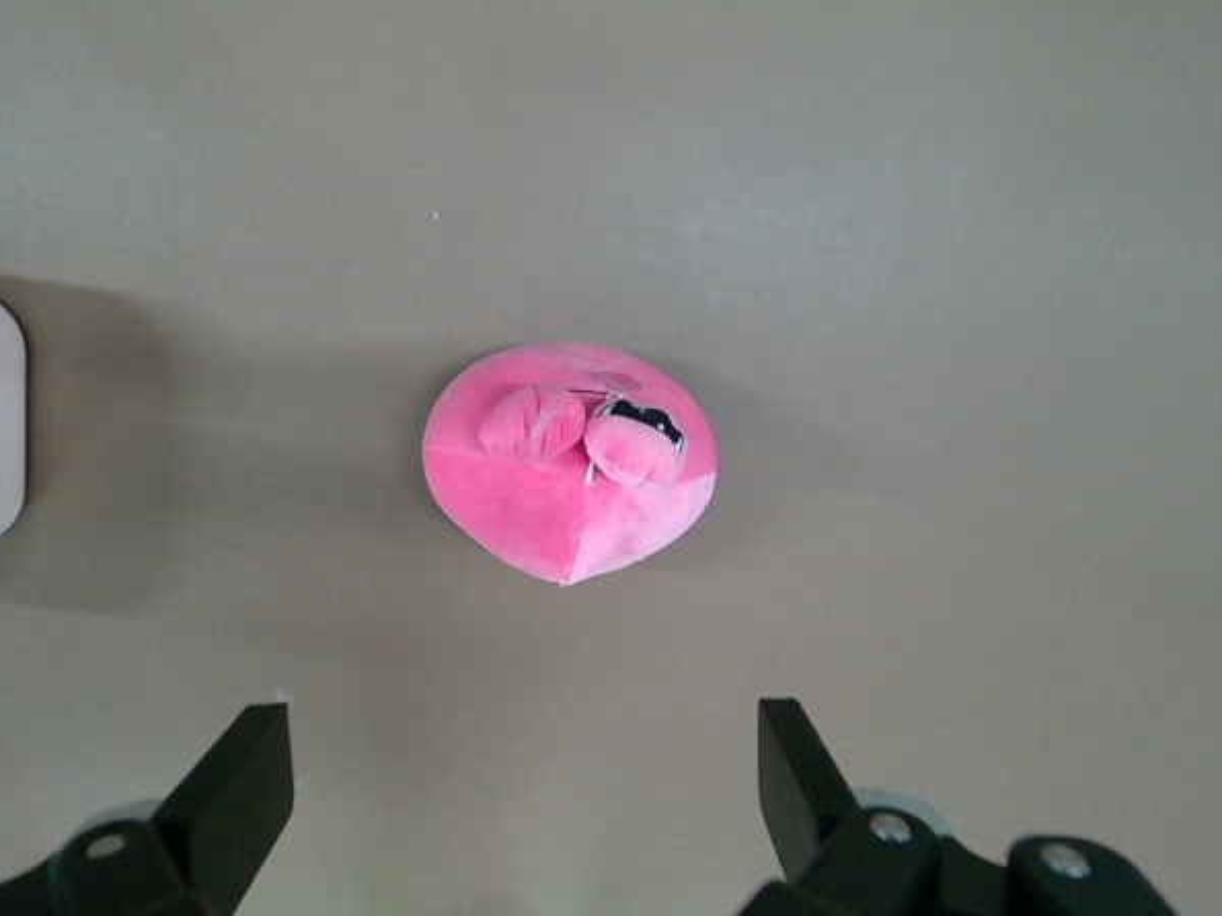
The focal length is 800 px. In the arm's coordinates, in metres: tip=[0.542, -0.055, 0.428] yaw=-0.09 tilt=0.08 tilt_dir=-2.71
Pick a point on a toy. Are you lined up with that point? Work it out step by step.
Toy: at (569, 469)
Going straight down, the gripper lands at: (587, 458)
Error right in the image ≈ -0.010 m
Error up in the image ≈ -0.006 m
Image right, in the arm's axes = (cos(yaw), sin(yaw)) = (cos(-0.09), sin(-0.09)) = (0.996, -0.090)
Image up, in the arm's axes = (-sin(yaw), cos(yaw)) = (0.090, 0.996)
Move = error right × image right + error up × image up = -0.010 × (0.996, -0.090) + (-0.006) × (0.090, 0.996) = (-0.011, -0.005) m
Goal = tip + move = (0.542, -0.055) + (-0.011, -0.005) = (0.531, -0.060) m
Distance to move = √((-0.011)² + (-0.005)²) = 0.012 m
Lined up (within 0.02 m)? 0.012 < 0.02, so yes
